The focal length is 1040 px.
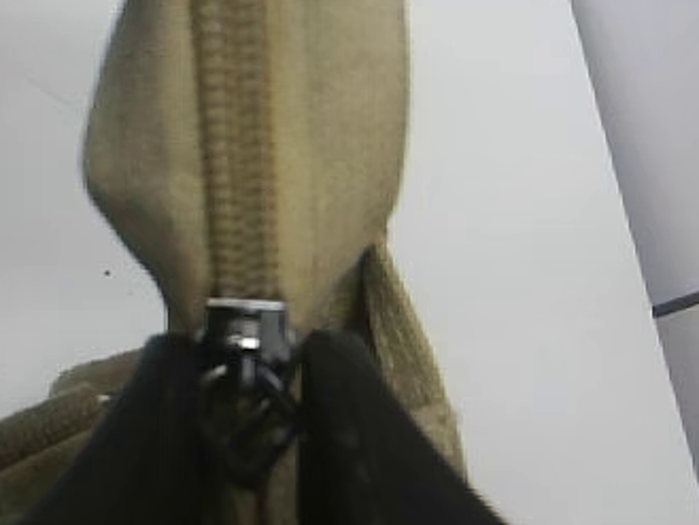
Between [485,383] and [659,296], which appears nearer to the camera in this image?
[485,383]

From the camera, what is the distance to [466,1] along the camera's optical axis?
1.515 feet

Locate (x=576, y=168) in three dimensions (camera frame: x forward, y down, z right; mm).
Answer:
(464, -41, 99)

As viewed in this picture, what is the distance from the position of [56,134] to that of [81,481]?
275mm

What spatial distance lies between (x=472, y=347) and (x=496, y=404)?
23 millimetres

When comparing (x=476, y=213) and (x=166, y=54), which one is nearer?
(x=166, y=54)

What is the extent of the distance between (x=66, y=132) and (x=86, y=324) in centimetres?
6.7

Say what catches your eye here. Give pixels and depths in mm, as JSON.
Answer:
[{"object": "zipper tape", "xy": [230, 54], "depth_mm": 99}]

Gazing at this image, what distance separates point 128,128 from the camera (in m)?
0.103

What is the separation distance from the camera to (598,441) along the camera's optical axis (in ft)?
1.394

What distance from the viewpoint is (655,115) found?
509mm

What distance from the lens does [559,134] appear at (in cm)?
46.6

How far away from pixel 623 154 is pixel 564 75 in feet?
0.217

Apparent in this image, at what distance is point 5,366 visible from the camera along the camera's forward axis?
1.029 feet

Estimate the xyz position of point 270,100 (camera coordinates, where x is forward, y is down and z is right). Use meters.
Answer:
(0.101, -0.016, -0.008)

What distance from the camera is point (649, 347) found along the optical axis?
45.4 centimetres

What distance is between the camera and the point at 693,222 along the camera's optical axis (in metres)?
0.496
